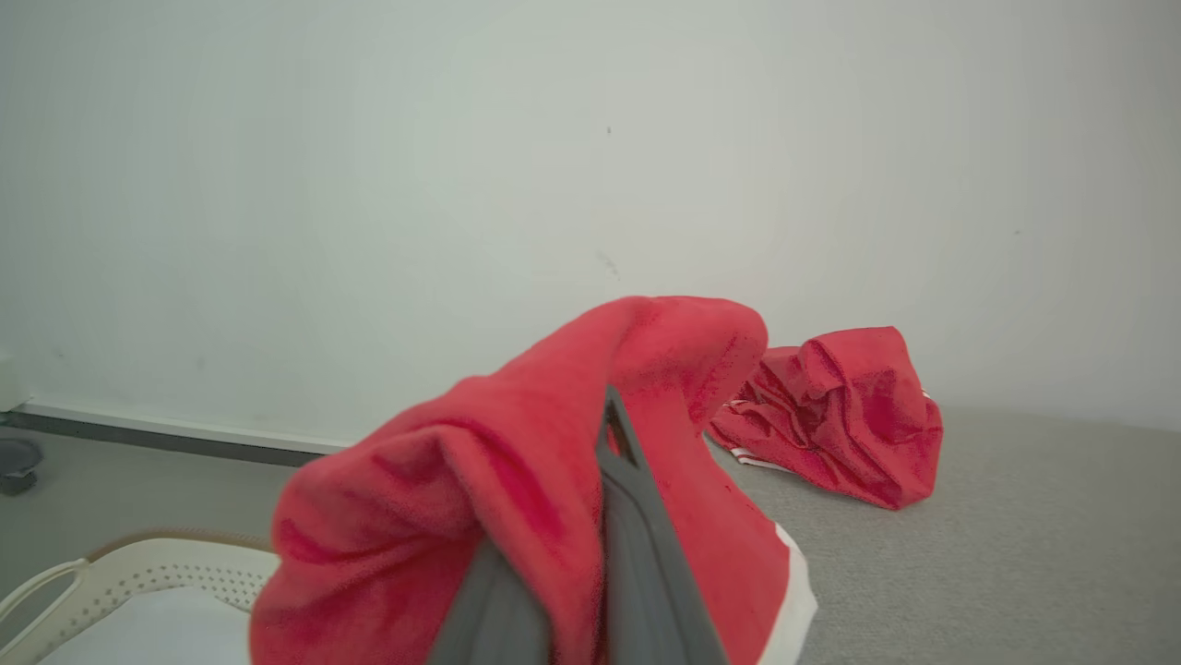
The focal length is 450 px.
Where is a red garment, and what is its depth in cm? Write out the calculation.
Position in the image: (830, 414)
Edge pixels: (812, 483), (861, 328)
Size in the image = √((861 − 812)² + (483 − 328)²) = 163 px
Actual size ≈ 12.5 cm
Distance = focal length × actual size / size in the image = 450 × 12.5 / 163 = 34.5 cm
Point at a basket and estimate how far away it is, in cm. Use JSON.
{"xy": [223, 564], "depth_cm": 50.5}
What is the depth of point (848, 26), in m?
0.47
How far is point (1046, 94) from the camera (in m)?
0.49
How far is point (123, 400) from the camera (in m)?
0.75
